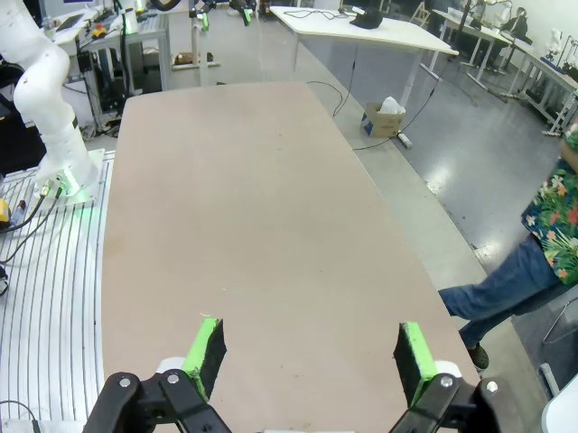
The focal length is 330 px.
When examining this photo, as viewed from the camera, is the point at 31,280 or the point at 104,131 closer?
the point at 31,280

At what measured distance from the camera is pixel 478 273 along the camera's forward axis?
1.758 meters

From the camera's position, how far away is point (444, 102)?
10.500 feet

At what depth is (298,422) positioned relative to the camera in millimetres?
410

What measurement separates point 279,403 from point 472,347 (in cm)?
135.9

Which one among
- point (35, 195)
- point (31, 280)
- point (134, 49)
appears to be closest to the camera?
point (31, 280)

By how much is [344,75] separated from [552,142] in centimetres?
297.9

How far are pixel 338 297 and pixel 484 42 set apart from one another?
218.57 inches

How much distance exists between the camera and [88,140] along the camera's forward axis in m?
2.078

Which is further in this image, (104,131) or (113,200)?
(104,131)

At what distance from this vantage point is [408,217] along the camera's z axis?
1.980 m

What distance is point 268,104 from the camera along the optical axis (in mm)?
927

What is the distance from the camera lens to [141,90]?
214.5 centimetres

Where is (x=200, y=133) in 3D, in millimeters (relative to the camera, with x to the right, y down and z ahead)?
(-233, -248, 802)

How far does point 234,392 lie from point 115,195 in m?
0.487

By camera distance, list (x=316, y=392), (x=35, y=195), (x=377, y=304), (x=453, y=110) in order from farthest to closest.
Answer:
(x=453, y=110) → (x=35, y=195) → (x=377, y=304) → (x=316, y=392)

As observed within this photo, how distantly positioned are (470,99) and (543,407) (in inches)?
139.69

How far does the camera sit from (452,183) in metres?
2.272

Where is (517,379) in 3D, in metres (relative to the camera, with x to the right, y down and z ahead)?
(1.236, 0.815, 1.299)

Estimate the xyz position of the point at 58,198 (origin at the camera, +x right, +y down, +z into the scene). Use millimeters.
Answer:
(-646, -86, 744)

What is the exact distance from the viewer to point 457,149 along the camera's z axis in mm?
2590

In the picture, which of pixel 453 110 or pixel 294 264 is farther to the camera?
pixel 453 110

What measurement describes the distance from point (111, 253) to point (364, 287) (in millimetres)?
478
